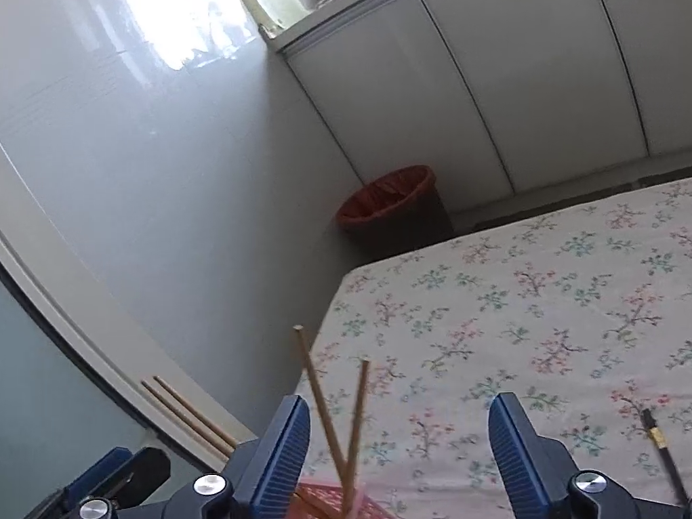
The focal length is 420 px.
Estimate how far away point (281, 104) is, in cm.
92.9
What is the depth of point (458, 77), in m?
0.924
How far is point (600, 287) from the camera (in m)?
0.418
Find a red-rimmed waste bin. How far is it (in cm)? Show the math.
Pixel: (396, 213)
Edge pixels: (345, 231), (439, 198)
Apparent size = √((439 − 345)² + (231 − 198)²) = 100 px
Real size ≈ 23.4 cm
Distance = focal length × real size ÷ apparent size = 420 × 23.4 ÷ 100 = 98.3 cm
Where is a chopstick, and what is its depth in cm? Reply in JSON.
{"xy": [321, 412], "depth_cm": 23.0}
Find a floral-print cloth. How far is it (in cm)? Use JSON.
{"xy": [656, 299], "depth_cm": 36.8}
